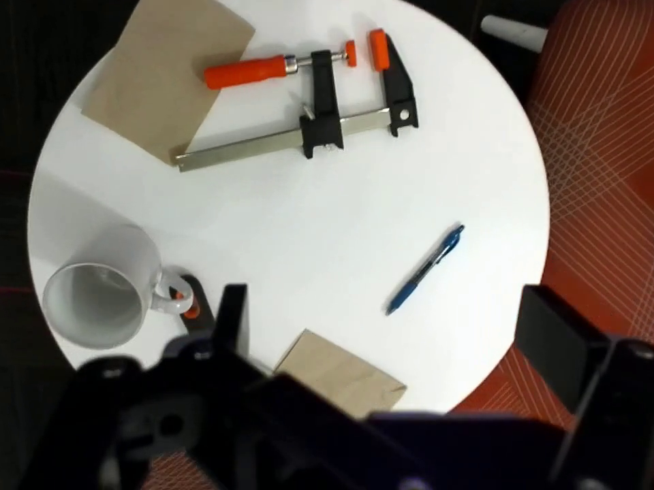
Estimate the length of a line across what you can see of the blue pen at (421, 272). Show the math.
Physical size ≈ 13.8 cm
Endpoints: (386, 311), (464, 226)
Size in the image = √((464 − 386)² + (311 − 226)²) = 115 px
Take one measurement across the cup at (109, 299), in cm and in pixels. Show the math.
Physical size ≈ 13.3 cm
Endpoints: (64, 337), (160, 257)
Size in the image = √((160 − 64)² + (337 − 257)²) = 125 px
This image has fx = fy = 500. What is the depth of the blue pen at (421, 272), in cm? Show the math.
Distance = focal length × physical size / size in the image = 500 × 13.8 / 115 = 60.0 cm
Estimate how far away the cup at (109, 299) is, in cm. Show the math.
Distance = focal length × physical size / size in the image = 500 × 13.3 / 125 = 53.2 cm
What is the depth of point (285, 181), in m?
0.551
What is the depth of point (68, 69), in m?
1.152
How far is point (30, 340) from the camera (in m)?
1.420
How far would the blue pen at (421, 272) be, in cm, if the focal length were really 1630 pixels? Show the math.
Distance = focal length × physical size / size in the image = 1630 × 13.8 / 115 = 195.6 cm
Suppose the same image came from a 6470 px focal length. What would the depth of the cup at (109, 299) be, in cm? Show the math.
Distance = focal length × physical size / size in the image = 6470 × 13.3 / 125 = 688.4 cm
